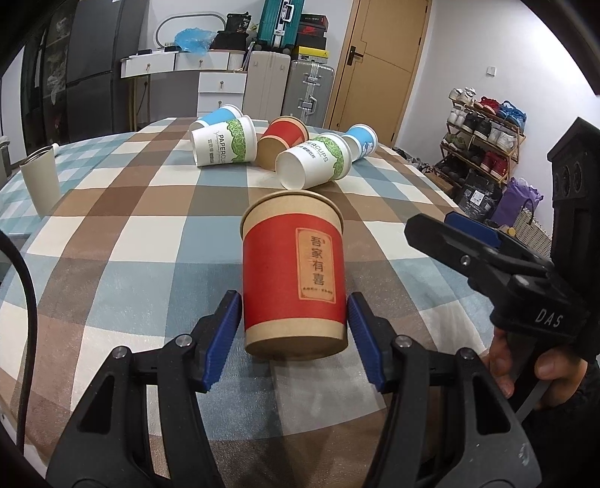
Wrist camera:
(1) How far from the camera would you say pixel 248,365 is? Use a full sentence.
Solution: The estimated depth of pixel 248,365 from the camera is 135 mm.
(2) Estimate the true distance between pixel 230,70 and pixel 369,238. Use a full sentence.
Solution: The direct distance between pixel 230,70 and pixel 369,238 works out to 2142 mm.
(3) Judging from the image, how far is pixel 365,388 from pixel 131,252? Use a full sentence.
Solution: The estimated distance from pixel 131,252 to pixel 365,388 is 233 mm.
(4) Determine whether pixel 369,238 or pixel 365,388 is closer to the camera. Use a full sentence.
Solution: Checking pixel 369,238 against pixel 365,388, the one with less depth is pixel 365,388.
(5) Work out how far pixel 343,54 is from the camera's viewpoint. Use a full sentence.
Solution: The distance from the camera to pixel 343,54 is 2046 mm.
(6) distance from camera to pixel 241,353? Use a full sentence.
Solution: The z-distance from the camera to pixel 241,353 is 140 mm.
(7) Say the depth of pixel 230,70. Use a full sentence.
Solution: The range from the camera to pixel 230,70 is 1624 mm.
